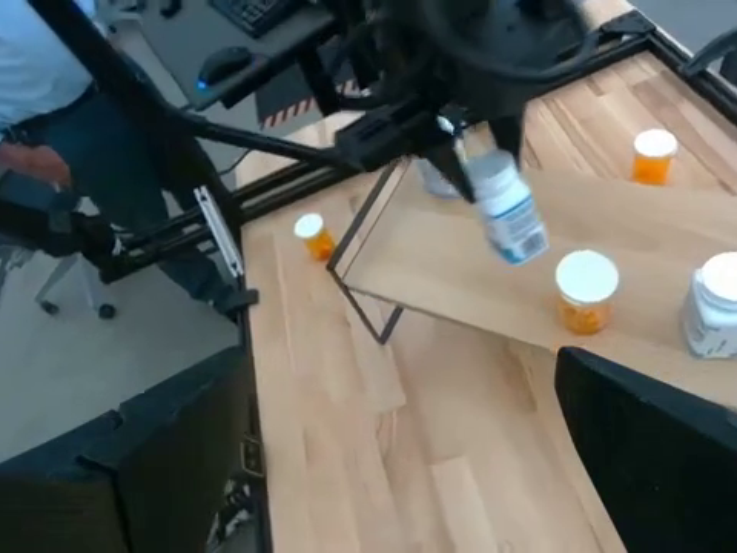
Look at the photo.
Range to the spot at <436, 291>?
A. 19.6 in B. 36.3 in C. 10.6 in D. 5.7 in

A

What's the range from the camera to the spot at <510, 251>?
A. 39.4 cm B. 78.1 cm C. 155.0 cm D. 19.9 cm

A

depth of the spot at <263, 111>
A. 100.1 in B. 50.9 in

A

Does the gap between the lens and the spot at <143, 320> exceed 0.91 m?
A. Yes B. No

A

